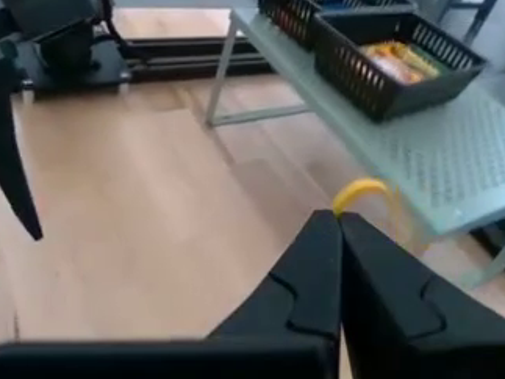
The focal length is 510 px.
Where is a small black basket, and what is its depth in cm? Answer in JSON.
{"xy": [380, 101], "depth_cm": 43.0}
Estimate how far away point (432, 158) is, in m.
0.429
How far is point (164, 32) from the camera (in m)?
0.743
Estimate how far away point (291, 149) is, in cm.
63.6
